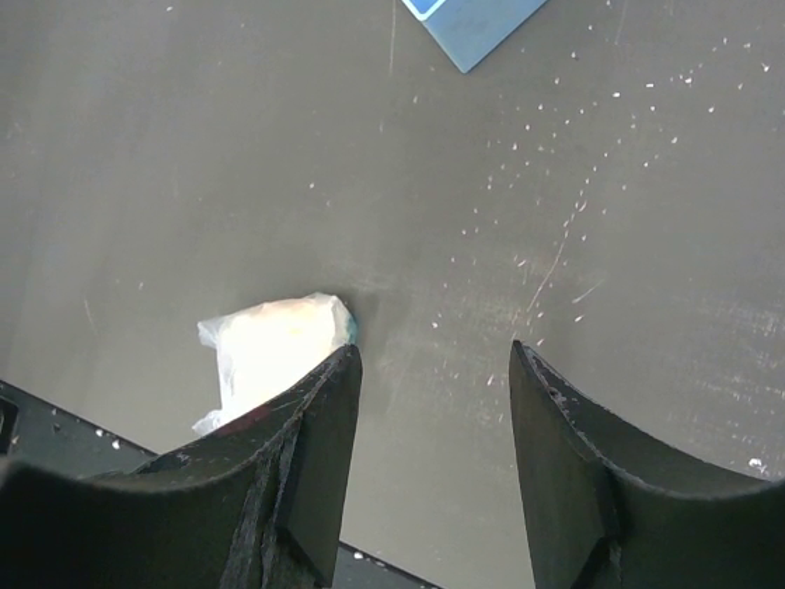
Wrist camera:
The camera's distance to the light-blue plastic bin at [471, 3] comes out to 23.9 centimeters.
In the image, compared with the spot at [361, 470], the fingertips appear higher.
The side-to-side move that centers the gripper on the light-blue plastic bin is 1.4 centimeters to the right.
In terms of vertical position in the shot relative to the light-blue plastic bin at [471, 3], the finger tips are further down.
